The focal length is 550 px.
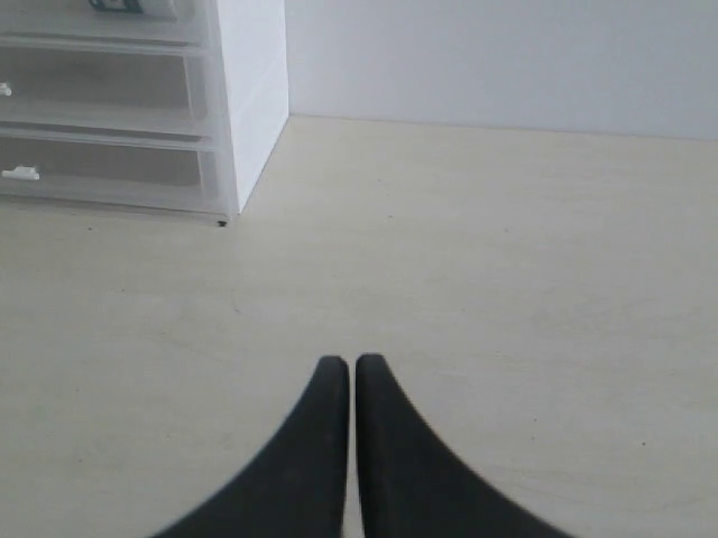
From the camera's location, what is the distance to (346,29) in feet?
2.040

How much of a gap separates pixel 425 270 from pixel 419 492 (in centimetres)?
37.8

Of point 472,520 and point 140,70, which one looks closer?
point 472,520

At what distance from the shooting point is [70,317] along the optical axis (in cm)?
38.6

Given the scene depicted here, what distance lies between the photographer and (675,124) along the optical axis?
0.648 m

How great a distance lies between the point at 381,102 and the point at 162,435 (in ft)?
1.546

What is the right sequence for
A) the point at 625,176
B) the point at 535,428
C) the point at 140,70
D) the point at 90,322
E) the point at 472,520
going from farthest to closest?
1. the point at 625,176
2. the point at 140,70
3. the point at 90,322
4. the point at 535,428
5. the point at 472,520

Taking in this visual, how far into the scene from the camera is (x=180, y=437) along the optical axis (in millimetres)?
311

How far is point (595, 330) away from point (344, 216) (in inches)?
8.98

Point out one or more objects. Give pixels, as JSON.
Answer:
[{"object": "bottle", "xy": [125, 6]}]

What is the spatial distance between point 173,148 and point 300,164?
160 millimetres

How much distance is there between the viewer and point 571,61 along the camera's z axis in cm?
61.8

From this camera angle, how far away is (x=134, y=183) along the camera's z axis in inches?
19.11

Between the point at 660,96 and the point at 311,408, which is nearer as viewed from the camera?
the point at 311,408

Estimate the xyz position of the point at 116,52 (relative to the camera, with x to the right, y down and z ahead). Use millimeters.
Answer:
(-176, -142, 407)

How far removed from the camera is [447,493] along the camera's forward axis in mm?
68

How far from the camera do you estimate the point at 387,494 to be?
0.221 ft

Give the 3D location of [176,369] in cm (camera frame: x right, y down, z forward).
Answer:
(-11.4, 7.8, 35.1)
